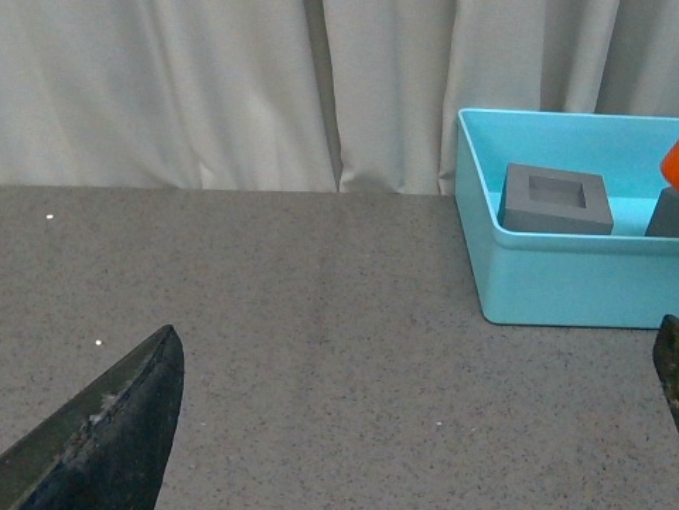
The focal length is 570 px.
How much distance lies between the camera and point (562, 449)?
0.391m

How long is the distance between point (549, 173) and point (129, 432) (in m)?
0.522

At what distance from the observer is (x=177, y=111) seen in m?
0.613

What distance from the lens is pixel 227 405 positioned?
0.418 metres

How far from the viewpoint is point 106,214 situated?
62.1cm

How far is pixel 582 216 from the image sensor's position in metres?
0.473

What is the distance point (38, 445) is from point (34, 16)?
0.602 meters

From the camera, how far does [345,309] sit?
0.505m

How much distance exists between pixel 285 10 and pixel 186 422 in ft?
1.245

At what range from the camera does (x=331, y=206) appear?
645 millimetres

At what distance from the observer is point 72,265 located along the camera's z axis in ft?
1.800

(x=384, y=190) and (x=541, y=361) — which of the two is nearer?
(x=541, y=361)

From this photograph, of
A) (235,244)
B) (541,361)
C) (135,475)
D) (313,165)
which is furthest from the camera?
(313,165)

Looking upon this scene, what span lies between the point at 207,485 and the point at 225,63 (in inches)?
15.98

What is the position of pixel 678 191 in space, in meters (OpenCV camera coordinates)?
(0.315, -0.058, 0.510)

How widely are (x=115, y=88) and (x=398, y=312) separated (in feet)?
1.241

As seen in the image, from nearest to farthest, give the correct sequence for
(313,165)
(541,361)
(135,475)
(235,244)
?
(135,475) → (541,361) → (235,244) → (313,165)

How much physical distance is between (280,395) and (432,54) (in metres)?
0.382

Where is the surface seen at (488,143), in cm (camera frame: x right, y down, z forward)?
(16.8, -12.5, 62.8)

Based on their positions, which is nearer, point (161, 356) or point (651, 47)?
point (161, 356)

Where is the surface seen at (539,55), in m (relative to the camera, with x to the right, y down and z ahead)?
(0.208, -0.206, 0.570)

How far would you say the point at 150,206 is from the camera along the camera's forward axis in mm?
639

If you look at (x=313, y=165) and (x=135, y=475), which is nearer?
(x=135, y=475)
